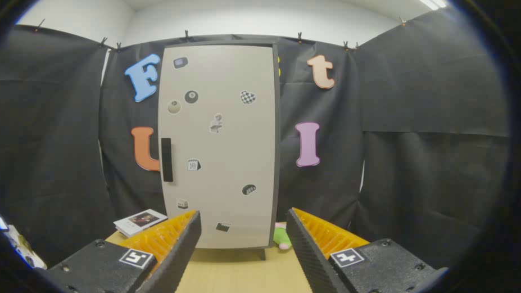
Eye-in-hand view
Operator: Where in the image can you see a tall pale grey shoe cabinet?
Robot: (219,145)
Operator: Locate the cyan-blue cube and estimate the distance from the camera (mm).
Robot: not in frame
